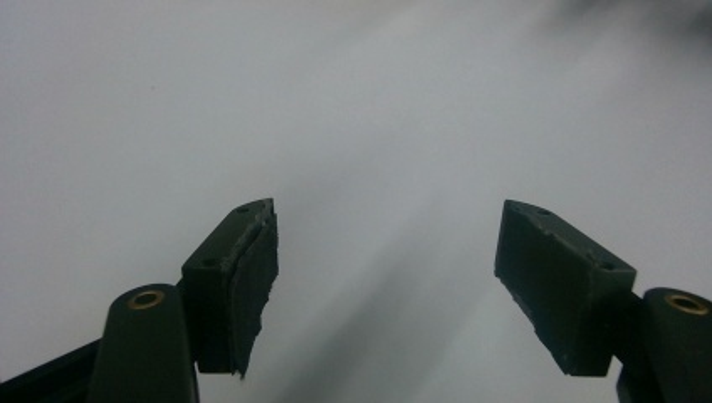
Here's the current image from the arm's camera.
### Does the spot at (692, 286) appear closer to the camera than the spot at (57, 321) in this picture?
No.

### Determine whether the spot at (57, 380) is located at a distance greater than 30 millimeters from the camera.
Yes.

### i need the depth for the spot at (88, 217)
Approximately 167 millimeters.

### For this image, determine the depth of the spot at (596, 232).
Approximately 184 millimeters.

